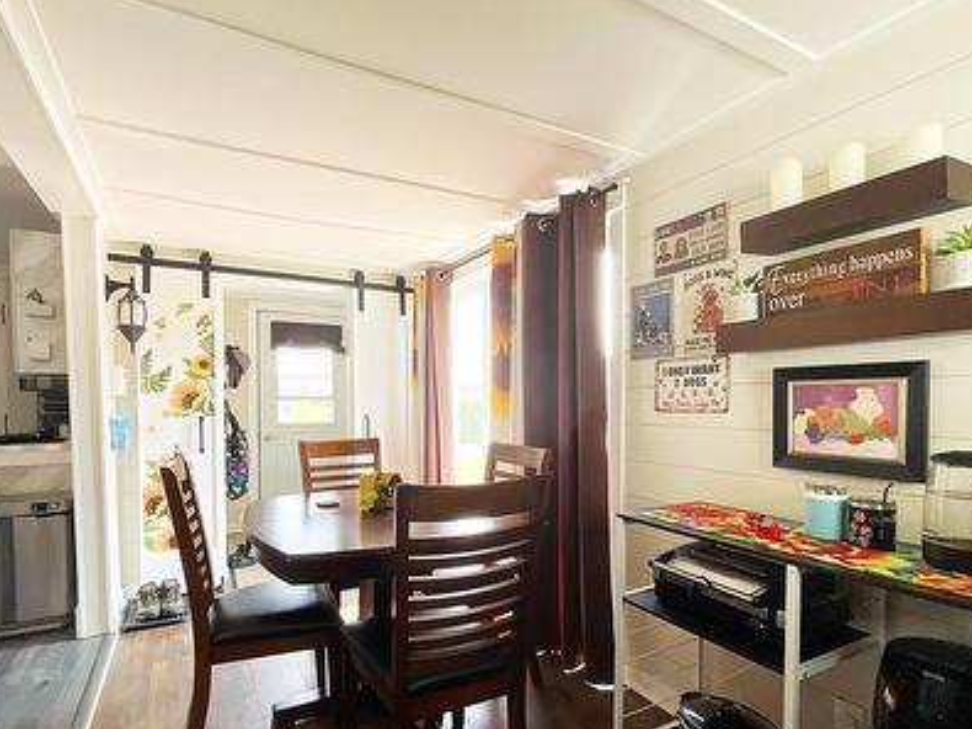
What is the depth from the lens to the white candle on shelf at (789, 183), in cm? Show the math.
Opposite edges: (786, 158), (786, 207)
Actual span parallel to the image plane ≈ 14.8 cm
Span in the image = 207 - 158 = 49 px
Focal length ≈ 530 px
Distance = focal length · actual span / span in the image = 530 · 14.8 / 49 = 160.1 cm
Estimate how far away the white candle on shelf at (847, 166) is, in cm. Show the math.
Opposite edges: (847, 143), (847, 187)
Actual span parallel to the image plane ≈ 12.1 cm
Span in the image = 187 - 143 = 44 px
Distance = focal length · actual span / span in the image = 530 · 12.1 / 44 = 145.8 cm
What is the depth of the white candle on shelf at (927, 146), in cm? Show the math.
Opposite edges: (925, 123), (925, 161)
Actual span parallel to the image plane ≈ 9.5 cm
Span in the image = 161 - 123 = 38 px
Distance = focal length · actual span / span in the image = 530 · 9.5 / 38 = 132.5 cm
